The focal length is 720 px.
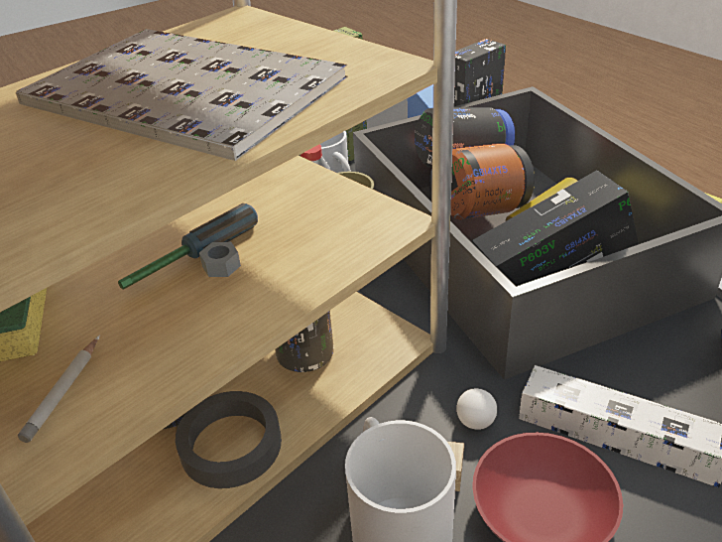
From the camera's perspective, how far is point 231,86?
576 millimetres

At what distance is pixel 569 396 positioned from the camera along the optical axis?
71.0 centimetres

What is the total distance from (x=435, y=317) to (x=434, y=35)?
0.313 m

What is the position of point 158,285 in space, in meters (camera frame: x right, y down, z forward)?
(-0.188, 0.013, 0.661)

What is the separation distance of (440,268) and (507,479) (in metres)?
0.218

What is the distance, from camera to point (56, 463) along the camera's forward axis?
1.666ft

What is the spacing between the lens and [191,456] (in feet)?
2.230

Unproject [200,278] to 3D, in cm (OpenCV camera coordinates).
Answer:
(-14.9, 0.7, 66.6)

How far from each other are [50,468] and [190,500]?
0.191 metres

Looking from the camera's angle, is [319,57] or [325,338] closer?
[319,57]

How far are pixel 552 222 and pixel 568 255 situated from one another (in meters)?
0.041

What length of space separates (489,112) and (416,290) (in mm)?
266

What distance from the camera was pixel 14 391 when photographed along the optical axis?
0.565 metres

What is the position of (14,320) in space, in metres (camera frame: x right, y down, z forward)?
(-0.280, 0.040, 0.577)

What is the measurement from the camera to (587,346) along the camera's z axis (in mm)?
817

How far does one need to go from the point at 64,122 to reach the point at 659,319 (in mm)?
674

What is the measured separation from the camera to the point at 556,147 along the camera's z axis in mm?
1062

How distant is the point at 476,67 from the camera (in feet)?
3.461

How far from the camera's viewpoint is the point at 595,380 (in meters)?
0.778
